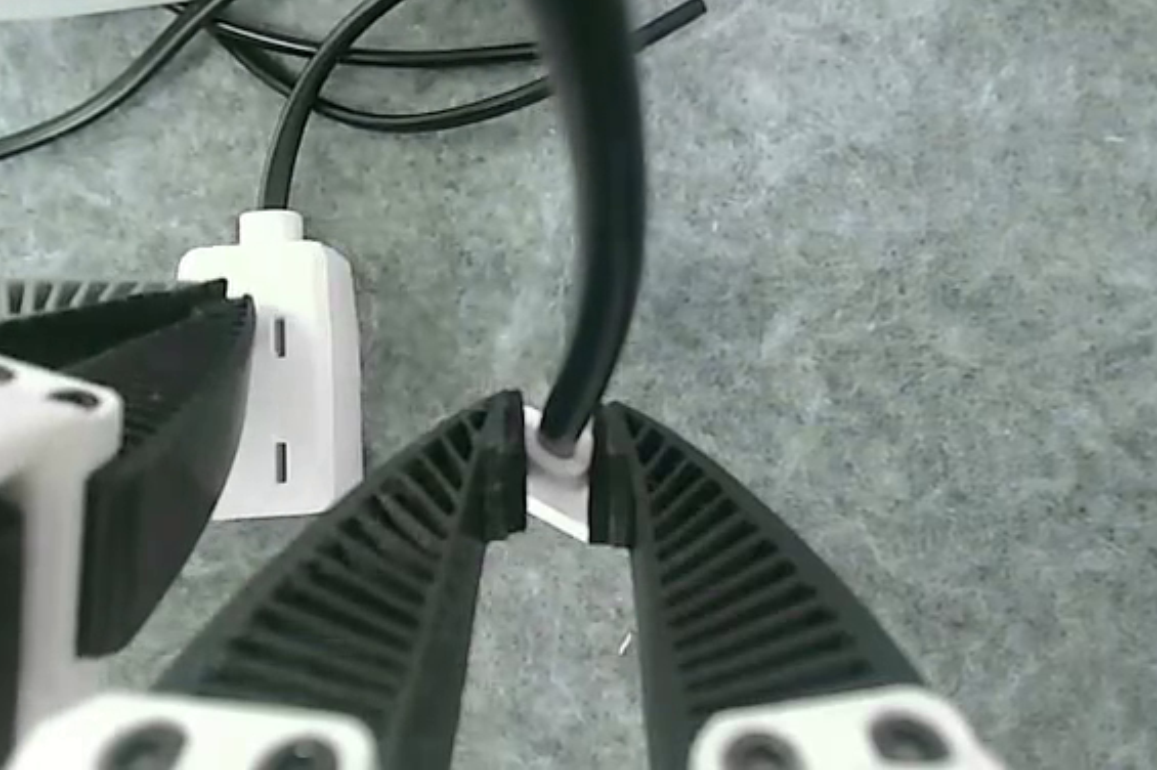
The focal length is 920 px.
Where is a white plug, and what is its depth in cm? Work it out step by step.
Position in the image: (300, 457)
Edges: (255, 211), (301, 513)
Size in the image = √((301 − 255)² + (513 − 211)²) = 305 px
Actual size ≈ 5.7 cm
Distance from the camera = focal length × actual size ÷ size in the image = 920 × 5.7 ÷ 305 = 17.2 cm
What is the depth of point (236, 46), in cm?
18.9
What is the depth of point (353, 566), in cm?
9.3
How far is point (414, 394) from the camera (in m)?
0.18
